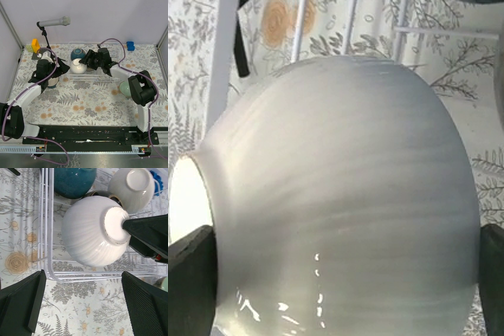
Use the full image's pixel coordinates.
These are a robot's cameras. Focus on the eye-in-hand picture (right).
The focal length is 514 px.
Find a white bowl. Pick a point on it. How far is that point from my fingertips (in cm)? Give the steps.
Where the fingertips would meet: pixel (348, 237), depth ≈ 14.9 cm
White bowl: pixel (342, 215), depth ≈ 13.4 cm
Forward = object depth − fingertip depth = 13.4 − 14.9 = -1.5 cm
Right of the fingertips ≈ -0.2 cm
Down from the fingertips ≈ -0.7 cm
Total distance = √(forward² + right² + down²) = √((-1.5)² + (-0.2)² + (-0.7)²) = 1.7 cm
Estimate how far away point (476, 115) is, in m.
0.263
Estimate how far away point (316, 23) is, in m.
0.367
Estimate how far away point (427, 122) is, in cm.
15.0
